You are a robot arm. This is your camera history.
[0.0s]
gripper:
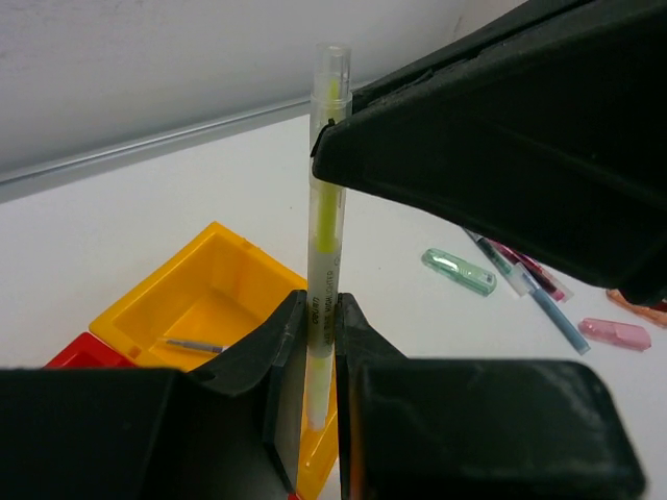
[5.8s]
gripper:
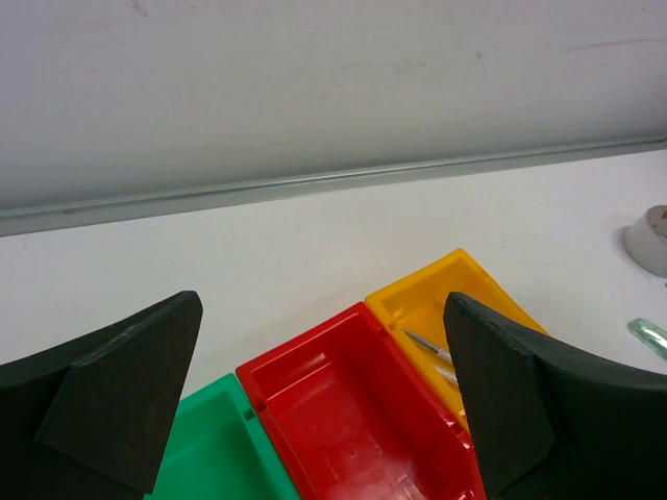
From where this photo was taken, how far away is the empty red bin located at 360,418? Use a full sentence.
The estimated depth of the empty red bin located at 360,418 from the camera is 36 cm.
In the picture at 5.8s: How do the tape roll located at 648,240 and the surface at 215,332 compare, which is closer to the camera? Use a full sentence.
For the tape roll located at 648,240 versus the surface at 215,332, closer to the camera is the surface at 215,332.
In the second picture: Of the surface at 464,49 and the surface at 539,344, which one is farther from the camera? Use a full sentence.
Measured from the camera, the farther of the surface at 539,344 and the surface at 464,49 is the surface at 464,49.
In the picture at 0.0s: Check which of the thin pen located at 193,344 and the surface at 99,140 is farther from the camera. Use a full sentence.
Seen from the camera, of the thin pen located at 193,344 and the surface at 99,140 the further one is the surface at 99,140.
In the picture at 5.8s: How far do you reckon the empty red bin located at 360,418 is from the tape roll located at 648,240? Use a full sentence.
A straight line from the empty red bin located at 360,418 to the tape roll located at 648,240 would be 42 cm long.
